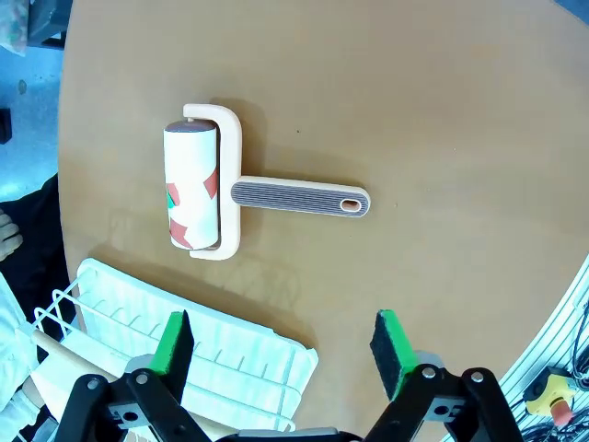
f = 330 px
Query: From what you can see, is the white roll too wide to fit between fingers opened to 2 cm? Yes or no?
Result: yes
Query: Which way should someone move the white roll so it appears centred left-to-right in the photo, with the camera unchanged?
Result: right
